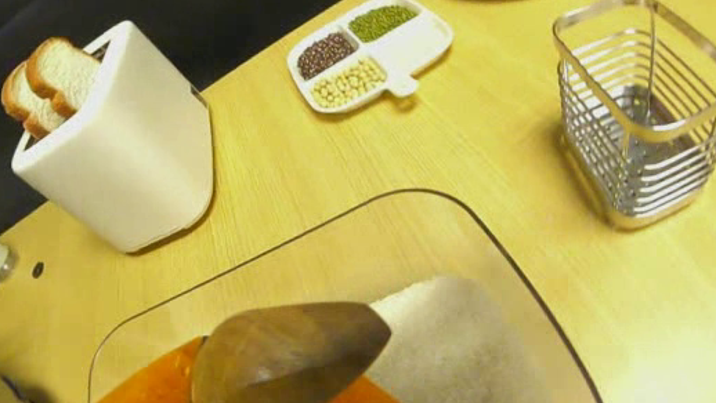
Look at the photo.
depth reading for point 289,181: 380 mm
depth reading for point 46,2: 427 mm
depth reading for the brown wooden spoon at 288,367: 79 mm
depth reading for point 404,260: 289 mm
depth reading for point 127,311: 359 mm
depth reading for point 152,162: 331 mm
